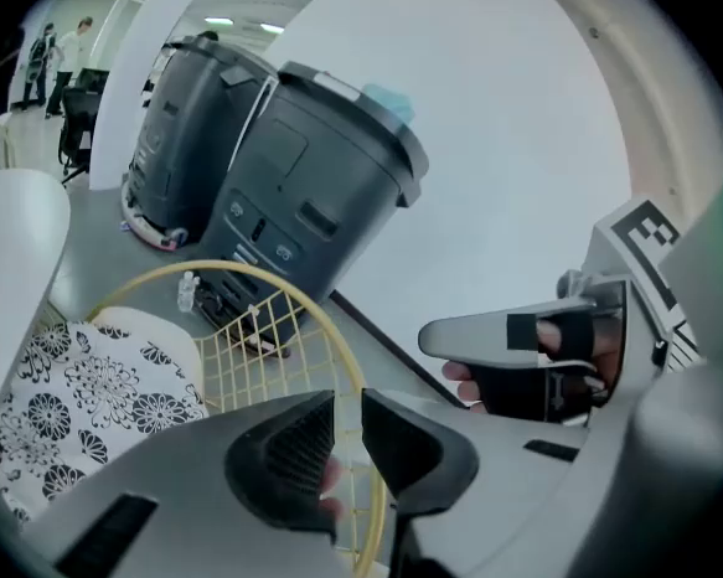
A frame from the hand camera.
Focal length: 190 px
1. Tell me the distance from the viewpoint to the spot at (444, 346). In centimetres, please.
The range from the camera to the spot at (444, 346) is 11.3 cm.
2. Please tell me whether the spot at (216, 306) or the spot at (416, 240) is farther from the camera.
Depth comparison of the spot at (216, 306) and the spot at (416, 240): the farther is the spot at (416, 240).
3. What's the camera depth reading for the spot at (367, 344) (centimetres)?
The spot at (367, 344) lies at roughly 144.0 cm from the camera.
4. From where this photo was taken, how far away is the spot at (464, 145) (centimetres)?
Along the camera's viewing axis, the spot at (464, 145) is 80.6 cm out.
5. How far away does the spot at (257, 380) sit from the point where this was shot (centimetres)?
The scene depth at the spot at (257, 380) is 71.7 cm.
